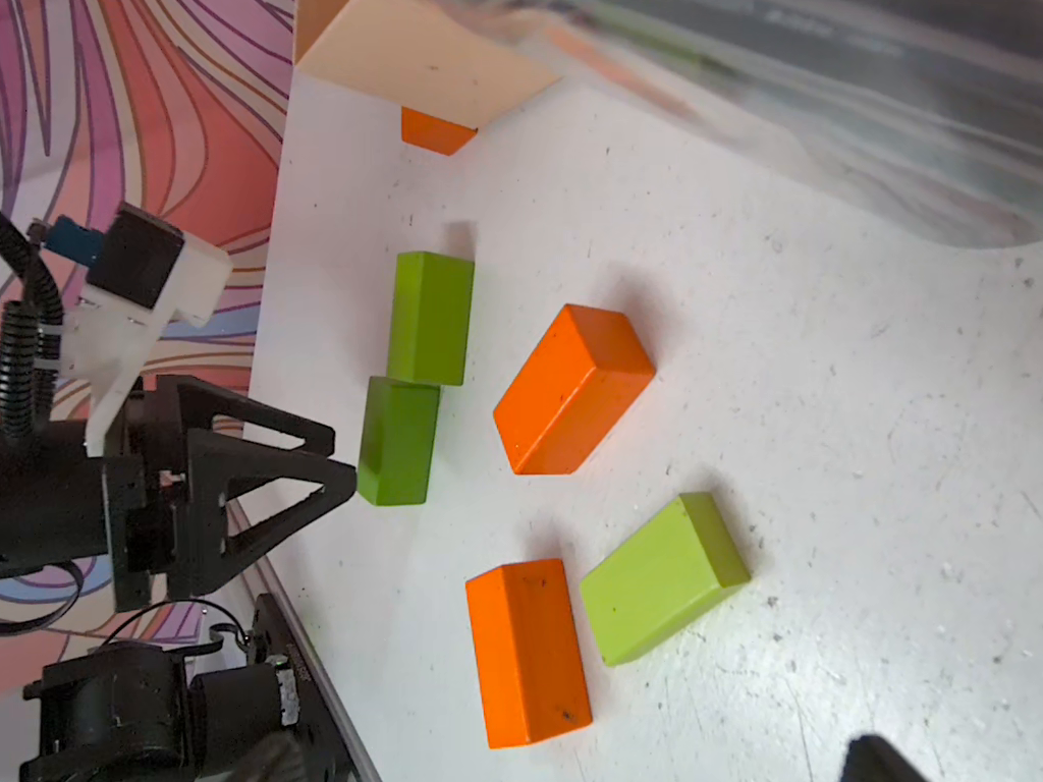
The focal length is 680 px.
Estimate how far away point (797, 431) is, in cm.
20.2
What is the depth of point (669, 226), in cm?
24.7
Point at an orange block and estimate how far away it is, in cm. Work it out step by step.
Pixel: (588, 370)
Edges: (511, 463), (626, 319)
Size in pixels = sqrt((626 - 511)^2 + (463 - 319)^2) = 184 px
Actual size: about 6.7 cm
Depth = focal length * actual size / size in pixels = 680 * 6.7 / 184 = 24.8 cm
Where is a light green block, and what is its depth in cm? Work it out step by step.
Pixel: (676, 565)
Edges: (629, 538), (689, 622)
Size in pixels = sqrt((689 - 629)^2 + (622 - 538)^2) = 103 px
Actual size: about 3.2 cm
Depth = focal length * actual size / size in pixels = 680 * 3.2 / 103 = 21.1 cm
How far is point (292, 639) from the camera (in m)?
0.51
